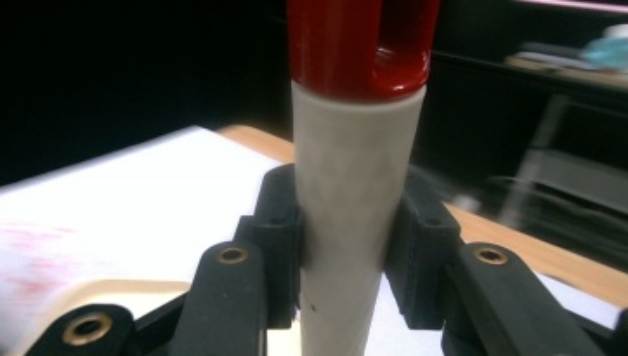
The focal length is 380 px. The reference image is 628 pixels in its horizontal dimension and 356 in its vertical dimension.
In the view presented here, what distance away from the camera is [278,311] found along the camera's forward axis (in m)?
0.081

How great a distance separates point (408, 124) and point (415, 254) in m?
0.027

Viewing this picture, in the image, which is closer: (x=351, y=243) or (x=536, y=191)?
(x=351, y=243)

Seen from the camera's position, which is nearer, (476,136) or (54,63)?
(54,63)

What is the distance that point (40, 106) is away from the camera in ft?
3.103

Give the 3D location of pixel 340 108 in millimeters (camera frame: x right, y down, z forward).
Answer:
(5, -12, 66)

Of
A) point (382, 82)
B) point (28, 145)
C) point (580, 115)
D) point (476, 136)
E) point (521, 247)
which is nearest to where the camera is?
point (382, 82)

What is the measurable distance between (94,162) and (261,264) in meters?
0.520

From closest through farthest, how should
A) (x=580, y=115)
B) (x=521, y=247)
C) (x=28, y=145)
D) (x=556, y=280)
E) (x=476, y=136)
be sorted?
(x=556, y=280) < (x=521, y=247) < (x=28, y=145) < (x=580, y=115) < (x=476, y=136)

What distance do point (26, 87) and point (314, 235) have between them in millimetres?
1108

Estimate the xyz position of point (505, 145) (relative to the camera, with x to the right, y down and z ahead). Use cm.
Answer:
(80.3, -13.8, 158.9)

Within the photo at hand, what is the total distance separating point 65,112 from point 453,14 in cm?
155.8

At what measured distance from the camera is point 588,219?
173.1 centimetres

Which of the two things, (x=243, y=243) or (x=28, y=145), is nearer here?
(x=243, y=243)

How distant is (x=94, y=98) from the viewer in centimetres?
106.5

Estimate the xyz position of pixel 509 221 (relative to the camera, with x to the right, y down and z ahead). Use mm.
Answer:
(811, 181, 1571)

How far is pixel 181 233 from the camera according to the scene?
390mm

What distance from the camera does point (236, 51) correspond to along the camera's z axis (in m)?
1.429

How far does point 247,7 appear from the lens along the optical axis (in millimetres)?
1343

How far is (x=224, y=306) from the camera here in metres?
0.058

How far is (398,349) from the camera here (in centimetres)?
29.2

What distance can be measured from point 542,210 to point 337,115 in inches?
79.57

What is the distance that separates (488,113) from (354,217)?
1.724 metres
